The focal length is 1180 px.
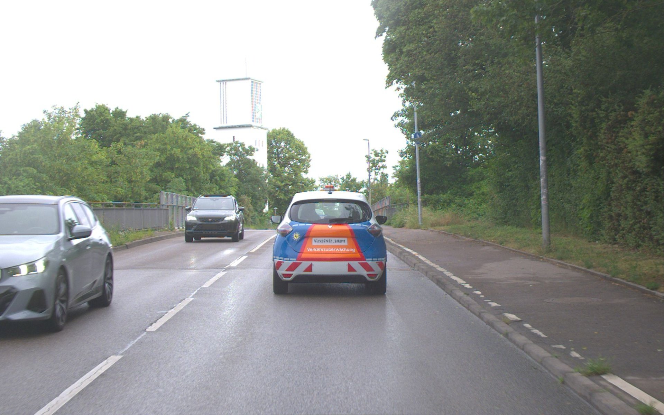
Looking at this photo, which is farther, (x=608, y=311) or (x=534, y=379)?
(x=608, y=311)

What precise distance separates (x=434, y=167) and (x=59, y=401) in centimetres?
5655

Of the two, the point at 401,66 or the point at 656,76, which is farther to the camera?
the point at 401,66

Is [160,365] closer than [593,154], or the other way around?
[160,365]

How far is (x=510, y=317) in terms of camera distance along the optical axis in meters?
13.9

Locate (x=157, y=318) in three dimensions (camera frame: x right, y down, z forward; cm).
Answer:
(-207, 138, 1427)

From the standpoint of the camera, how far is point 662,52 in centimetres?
2422

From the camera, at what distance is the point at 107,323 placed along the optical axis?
13.9 m

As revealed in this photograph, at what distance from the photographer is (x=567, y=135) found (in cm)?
2993

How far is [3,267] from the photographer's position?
1296 centimetres

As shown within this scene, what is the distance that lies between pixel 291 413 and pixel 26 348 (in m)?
4.63

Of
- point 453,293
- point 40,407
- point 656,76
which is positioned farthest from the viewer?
point 656,76

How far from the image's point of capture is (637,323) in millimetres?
13171

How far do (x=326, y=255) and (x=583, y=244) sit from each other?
10489 millimetres

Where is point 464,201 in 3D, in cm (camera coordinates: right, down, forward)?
(717, -12, 6297)

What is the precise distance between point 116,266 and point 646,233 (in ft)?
38.9

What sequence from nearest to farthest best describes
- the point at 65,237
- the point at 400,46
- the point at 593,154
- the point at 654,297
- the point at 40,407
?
the point at 40,407
the point at 65,237
the point at 654,297
the point at 593,154
the point at 400,46

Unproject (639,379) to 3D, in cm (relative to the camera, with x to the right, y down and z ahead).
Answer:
(241, 136, 922)

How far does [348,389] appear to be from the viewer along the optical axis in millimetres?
9197

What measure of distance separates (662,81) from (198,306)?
1270 cm

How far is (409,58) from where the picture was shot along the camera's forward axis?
39388 millimetres

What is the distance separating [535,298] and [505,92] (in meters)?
13.8

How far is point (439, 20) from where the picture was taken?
127 ft
